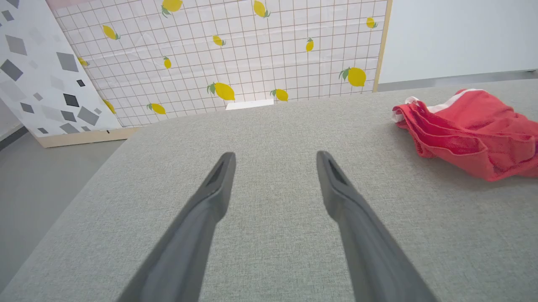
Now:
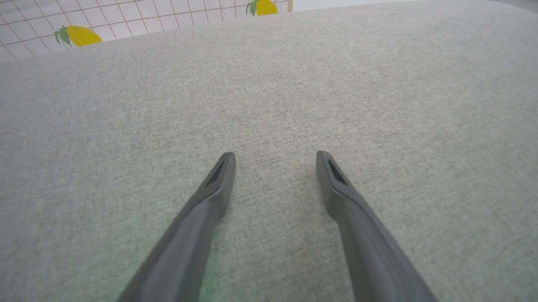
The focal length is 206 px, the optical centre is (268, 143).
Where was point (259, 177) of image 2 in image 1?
[367, 192]
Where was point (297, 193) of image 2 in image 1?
[385, 202]
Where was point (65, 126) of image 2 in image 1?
[270, 156]
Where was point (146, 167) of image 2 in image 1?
[313, 180]
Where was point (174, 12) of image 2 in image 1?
[285, 77]
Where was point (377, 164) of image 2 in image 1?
[429, 198]
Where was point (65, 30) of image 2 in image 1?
[214, 85]
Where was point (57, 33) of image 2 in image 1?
[208, 87]
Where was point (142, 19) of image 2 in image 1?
[263, 81]
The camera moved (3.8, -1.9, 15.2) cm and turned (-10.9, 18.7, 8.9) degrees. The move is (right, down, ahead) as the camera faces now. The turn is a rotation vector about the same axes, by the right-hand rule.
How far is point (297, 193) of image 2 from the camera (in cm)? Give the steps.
Same point in image 1: (385, 202)
Lens distortion: small
With the camera's turn undone = (385, 202) rotated by (10.9, -18.7, -8.9) degrees = (309, 146)
Disparity in y = 146 - 193 = -47 px
Pixels from centre = 146 - 143 = 3 px
Depth = (focal length * move down - pixels from centre * move ahead) / disparity = (206 * (-1.9) - 3 * 15.2) / (-47) = (-391.4 - 45.6) / (-47) = -437 / (-47) = 9.3 cm
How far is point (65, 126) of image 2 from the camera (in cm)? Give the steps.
Same point in image 1: (270, 156)
Lens distortion: too large to triangulate
Depth by eye ≈ 12.8 cm
